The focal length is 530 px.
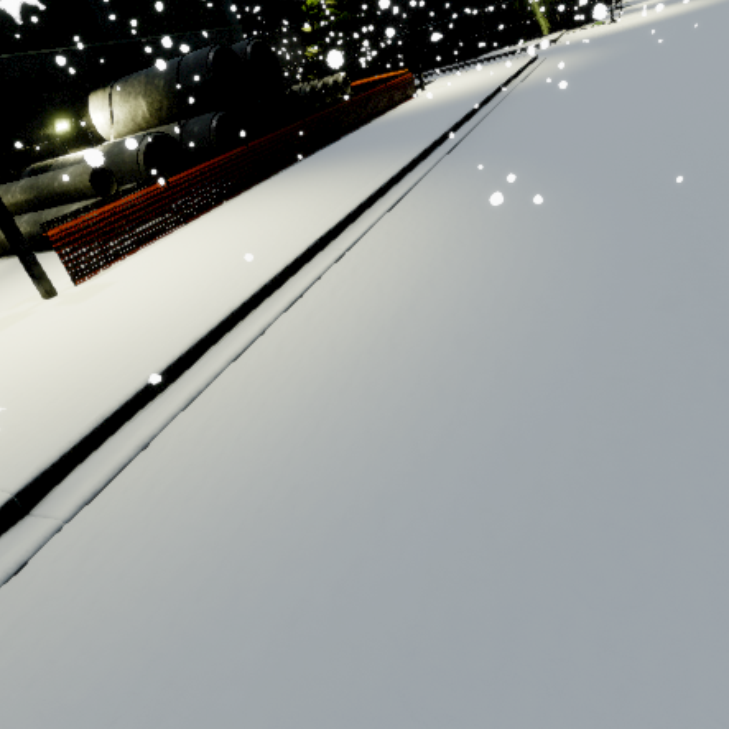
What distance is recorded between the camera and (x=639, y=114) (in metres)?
10.2

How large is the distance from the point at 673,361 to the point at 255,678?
10.6 ft

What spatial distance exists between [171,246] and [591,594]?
9.29 meters

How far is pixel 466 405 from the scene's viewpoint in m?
3.83

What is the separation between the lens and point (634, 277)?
4744mm

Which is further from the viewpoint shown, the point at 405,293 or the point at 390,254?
the point at 390,254

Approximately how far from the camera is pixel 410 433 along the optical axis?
12.2 feet

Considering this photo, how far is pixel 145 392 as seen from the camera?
5.00m

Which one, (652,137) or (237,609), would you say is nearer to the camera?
(237,609)

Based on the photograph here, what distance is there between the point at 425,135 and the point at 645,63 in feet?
27.2

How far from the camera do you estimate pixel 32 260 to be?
8.51 meters

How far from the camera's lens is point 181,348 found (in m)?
5.41

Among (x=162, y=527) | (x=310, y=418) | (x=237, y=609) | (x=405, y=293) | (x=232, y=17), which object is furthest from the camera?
(x=232, y=17)

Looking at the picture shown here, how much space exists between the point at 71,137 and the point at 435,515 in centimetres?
2110

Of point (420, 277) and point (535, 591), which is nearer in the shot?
point (535, 591)

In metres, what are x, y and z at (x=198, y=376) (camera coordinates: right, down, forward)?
(-1.64, 0.10, 5.26)

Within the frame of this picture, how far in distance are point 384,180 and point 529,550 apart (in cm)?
830

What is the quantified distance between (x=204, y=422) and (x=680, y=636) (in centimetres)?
370

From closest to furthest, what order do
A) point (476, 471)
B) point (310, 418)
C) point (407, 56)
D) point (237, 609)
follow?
point (237, 609) → point (476, 471) → point (310, 418) → point (407, 56)

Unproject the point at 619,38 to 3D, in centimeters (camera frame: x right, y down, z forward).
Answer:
(1221, -1560, 2430)

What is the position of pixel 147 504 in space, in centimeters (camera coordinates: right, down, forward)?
(-156, 100, 387)

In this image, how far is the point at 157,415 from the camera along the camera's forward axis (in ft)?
15.7

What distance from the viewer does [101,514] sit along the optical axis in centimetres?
393
